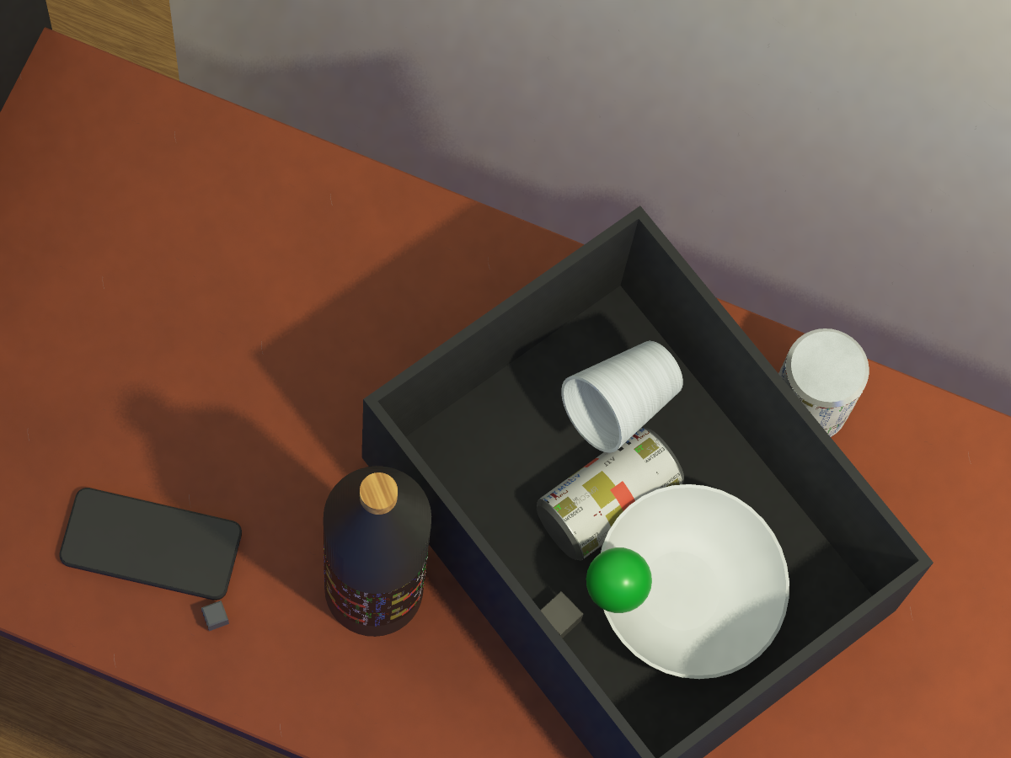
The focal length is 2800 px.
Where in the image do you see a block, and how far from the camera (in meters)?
(562,614), 2.462 meters

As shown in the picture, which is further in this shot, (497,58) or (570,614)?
(497,58)

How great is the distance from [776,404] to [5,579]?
697mm

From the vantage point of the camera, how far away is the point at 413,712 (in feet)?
8.067

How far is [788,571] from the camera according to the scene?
251.6 cm

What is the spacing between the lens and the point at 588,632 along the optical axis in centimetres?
248.8

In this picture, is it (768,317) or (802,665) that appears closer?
(802,665)

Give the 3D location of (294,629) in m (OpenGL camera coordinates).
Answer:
(-0.187, -0.222, -2.477)

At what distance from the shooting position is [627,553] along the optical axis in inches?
94.35

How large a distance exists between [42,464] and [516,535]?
0.430 meters

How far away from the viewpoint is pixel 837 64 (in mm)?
2671

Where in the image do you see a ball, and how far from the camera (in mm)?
[618, 580], 2382 mm

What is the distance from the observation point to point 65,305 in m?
2.561

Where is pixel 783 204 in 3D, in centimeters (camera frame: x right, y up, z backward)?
(29.8, 18.8, -300.6)

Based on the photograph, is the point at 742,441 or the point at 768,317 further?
the point at 768,317

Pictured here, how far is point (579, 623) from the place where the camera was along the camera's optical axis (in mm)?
2490

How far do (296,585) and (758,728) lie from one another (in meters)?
0.429

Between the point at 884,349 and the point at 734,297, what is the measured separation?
0.610 ft

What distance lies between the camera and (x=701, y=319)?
8.058 feet
